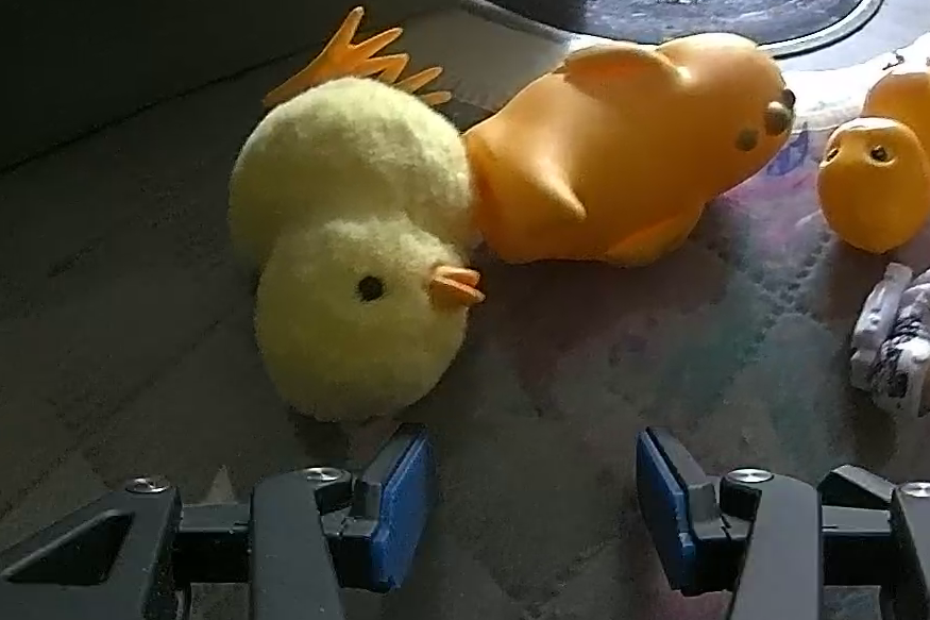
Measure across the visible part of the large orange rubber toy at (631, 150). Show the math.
True size ≈ 5.8 cm
Edges: (621, 42), (643, 262)
Apparent size = sqrt((643 - 621)^2 + (262 - 42)^2) = 221 px
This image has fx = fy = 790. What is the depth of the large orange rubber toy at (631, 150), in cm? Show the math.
Distance = focal length * true size / apparent size = 790 * 5.8 / 221 = 20.7 cm
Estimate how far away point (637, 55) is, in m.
0.20
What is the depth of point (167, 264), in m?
0.21
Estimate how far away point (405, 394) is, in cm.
17.2
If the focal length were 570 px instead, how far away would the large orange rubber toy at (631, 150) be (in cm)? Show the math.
Distance = focal length * true size / apparent size = 570 * 5.8 / 221 = 15.0 cm
